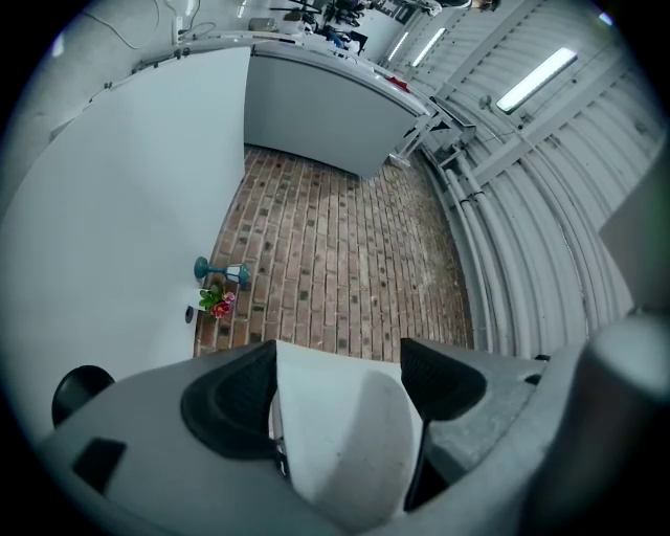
| camera depth of the spot at (x=312, y=326) | 24.0 in |
| depth to the spot at (x=369, y=150) | 30.7 in |
| the spot at (x=219, y=328) depth | 18.6 in |
| the spot at (x=355, y=272) depth | 30.5 in |
| the spot at (x=286, y=286) / the spot at (x=312, y=326) distance | 7.6 in |
